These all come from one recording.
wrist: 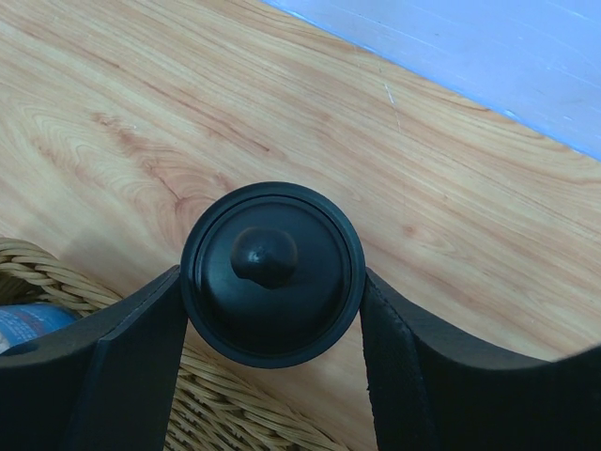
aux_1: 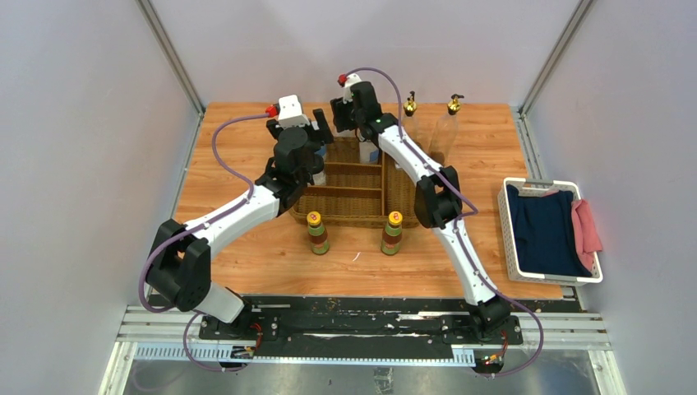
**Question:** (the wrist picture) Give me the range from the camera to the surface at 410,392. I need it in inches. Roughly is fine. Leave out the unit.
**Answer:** 3

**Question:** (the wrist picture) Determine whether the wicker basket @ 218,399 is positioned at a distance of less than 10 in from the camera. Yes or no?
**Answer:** yes

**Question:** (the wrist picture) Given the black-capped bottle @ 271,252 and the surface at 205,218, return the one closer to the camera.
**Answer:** black-capped bottle @ 271,252

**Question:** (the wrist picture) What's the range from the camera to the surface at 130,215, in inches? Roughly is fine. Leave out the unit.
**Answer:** 10

